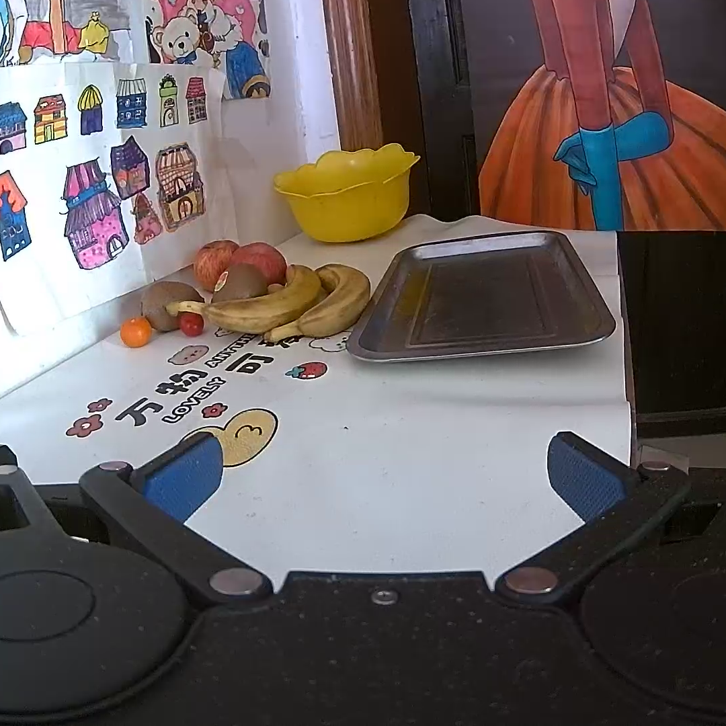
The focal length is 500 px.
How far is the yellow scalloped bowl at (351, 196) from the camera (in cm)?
70.5
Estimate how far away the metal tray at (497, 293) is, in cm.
45.2
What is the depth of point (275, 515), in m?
0.239
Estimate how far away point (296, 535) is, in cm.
22.6
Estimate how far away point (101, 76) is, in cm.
43.5
